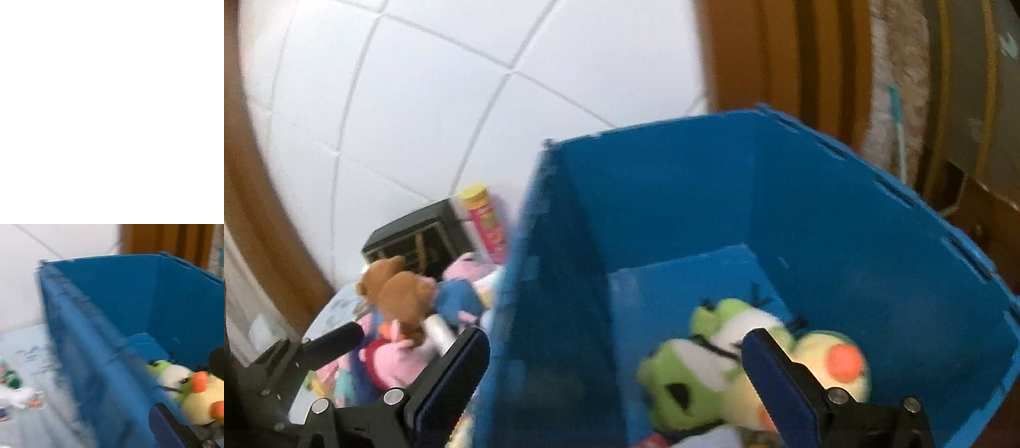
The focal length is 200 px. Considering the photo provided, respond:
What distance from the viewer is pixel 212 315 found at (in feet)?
1.590

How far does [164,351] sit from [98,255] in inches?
17.64

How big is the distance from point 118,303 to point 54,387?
0.324 meters

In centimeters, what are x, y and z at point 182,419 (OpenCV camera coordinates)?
(5.6, 6.1, 13.5)

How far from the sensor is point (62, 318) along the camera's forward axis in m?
0.290

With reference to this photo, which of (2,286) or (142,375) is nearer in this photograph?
(142,375)

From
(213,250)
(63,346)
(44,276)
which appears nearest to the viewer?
(63,346)

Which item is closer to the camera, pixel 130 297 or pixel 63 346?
pixel 63 346

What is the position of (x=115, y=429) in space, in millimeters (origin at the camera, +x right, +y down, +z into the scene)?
(7, 101, 202)

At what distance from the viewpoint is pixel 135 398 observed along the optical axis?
0.540 ft

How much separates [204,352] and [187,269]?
9.40 inches

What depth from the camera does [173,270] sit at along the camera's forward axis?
575mm

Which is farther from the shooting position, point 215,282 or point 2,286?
point 2,286

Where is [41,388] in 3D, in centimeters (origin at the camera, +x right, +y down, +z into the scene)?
(-18.8, 14.3, 49.7)

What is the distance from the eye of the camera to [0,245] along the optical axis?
0.535m

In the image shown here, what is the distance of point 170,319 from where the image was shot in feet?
2.086

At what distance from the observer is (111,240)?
0.745 m

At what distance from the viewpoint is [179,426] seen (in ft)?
0.289

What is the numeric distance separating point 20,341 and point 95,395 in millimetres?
521

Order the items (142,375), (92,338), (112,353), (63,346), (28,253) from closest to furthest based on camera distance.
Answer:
(142,375) < (112,353) < (92,338) < (63,346) < (28,253)

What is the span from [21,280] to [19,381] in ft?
1.224

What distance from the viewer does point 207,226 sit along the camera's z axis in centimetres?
76.2

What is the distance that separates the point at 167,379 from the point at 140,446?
1.038ft
